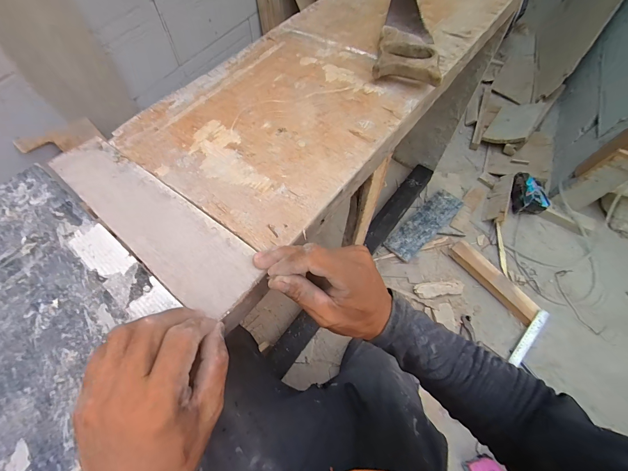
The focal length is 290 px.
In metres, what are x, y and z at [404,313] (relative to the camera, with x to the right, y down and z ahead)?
(0.095, 0.082, 0.307)

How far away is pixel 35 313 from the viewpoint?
272 millimetres

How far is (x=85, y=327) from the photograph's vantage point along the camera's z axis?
0.26 meters

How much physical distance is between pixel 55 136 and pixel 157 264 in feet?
2.48

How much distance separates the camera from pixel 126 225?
1.044 ft

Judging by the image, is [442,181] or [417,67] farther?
[442,181]

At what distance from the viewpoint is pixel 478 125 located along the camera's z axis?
127.8 centimetres

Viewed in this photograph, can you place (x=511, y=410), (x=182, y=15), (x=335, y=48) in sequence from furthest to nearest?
(x=182, y=15) > (x=335, y=48) > (x=511, y=410)

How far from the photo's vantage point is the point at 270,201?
1.081 ft

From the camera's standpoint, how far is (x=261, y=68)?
46.9 centimetres

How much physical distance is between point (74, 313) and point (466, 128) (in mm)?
1482

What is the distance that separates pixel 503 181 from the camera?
108.1 centimetres

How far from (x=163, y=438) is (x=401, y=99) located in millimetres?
448

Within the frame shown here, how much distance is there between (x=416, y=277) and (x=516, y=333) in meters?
0.32

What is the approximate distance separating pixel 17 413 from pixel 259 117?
38.6cm

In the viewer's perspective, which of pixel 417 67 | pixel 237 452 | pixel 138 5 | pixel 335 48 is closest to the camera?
pixel 417 67

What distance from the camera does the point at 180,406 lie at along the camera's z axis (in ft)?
0.63

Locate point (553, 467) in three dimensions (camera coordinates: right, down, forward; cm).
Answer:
(22.4, 21.7, 27.2)

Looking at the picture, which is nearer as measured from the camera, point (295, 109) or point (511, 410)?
point (511, 410)

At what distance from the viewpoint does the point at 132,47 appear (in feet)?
2.76

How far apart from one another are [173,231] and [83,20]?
30.48 inches

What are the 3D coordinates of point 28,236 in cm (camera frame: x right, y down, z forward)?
(-30.8, 0.1, 31.4)

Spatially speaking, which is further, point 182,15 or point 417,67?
point 182,15
